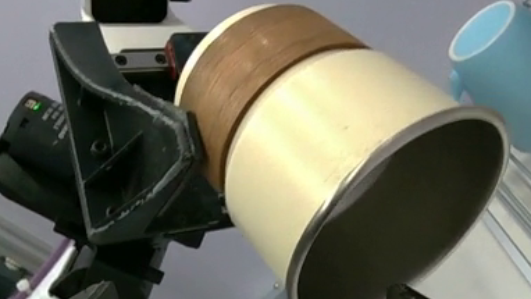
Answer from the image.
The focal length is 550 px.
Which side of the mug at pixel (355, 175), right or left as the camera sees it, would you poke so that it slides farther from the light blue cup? right
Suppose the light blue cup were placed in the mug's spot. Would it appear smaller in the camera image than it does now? no
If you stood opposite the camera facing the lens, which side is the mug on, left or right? left
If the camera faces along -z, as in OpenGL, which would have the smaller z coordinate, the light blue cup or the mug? the light blue cup
